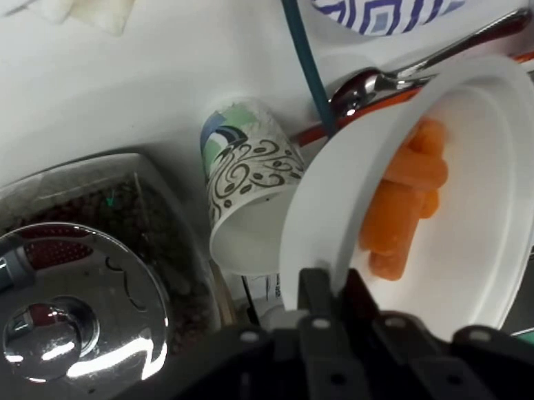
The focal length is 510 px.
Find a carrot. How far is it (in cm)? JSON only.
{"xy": [416, 169], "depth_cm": 19.7}
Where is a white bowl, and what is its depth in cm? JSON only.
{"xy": [456, 288], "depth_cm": 25.0}
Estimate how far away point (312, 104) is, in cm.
40.0
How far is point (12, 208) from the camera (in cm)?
32.1
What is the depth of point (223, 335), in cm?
12.1
